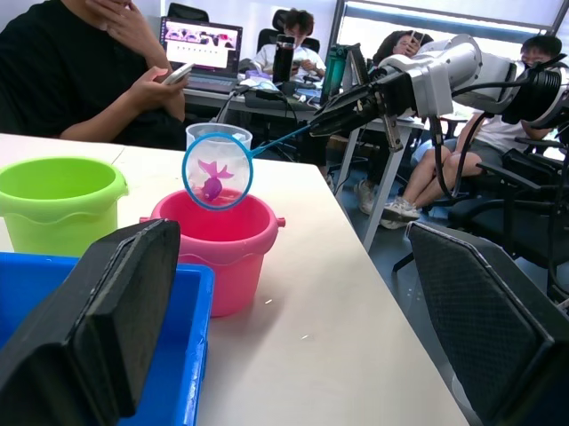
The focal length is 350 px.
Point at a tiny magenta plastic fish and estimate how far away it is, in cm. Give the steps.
Pixel: (212, 186)
Edges: (206, 180), (232, 176)
Apparent size = sqrt((232 - 206)^2 + (180 - 176)^2) = 26 px
Actual size ≈ 2.3 cm
Distance = focal length * actual size / apparent size = 350 * 2.3 / 26 = 31.0 cm
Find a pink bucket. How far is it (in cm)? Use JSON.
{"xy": [244, 225], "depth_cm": 33.3}
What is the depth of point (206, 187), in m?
0.309
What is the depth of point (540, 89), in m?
0.364
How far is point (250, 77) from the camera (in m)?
1.351
